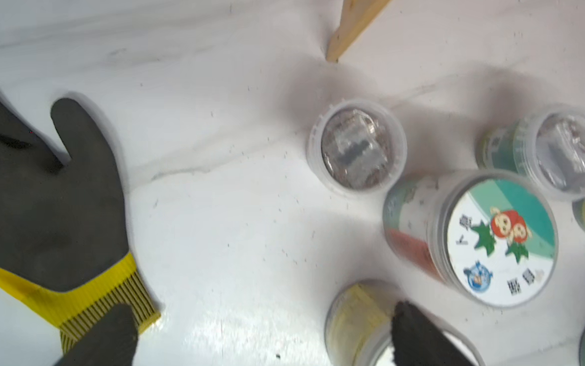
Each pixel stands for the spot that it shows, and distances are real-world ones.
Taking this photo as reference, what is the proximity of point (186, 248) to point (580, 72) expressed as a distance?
41.1cm

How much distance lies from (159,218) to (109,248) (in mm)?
42

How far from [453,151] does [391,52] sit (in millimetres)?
104

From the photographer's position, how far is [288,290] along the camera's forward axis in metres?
0.302

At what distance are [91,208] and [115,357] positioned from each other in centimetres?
21.2

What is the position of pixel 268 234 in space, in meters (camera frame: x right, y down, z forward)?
(-0.022, 0.040, 0.298)

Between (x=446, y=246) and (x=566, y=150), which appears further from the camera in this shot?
(x=566, y=150)

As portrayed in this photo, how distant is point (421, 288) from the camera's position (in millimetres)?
323

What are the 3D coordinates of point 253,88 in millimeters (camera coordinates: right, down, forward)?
(-35, -80, 292)

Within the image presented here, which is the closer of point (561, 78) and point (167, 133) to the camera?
point (167, 133)

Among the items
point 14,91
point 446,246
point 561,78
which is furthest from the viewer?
point 561,78

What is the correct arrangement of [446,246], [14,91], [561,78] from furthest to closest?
[561,78], [14,91], [446,246]

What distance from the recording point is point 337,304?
300mm

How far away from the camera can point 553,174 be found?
27.3cm

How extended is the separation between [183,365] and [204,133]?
0.582ft

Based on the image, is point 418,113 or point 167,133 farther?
point 418,113

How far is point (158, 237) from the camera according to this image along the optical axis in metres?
0.282

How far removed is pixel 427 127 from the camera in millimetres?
320

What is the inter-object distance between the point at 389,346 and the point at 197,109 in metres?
0.216

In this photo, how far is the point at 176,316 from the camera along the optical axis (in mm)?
287

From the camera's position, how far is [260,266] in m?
0.298

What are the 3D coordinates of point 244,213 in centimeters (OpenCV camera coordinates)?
(-4.2, 2.3, 29.4)

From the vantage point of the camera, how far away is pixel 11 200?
0.239 meters
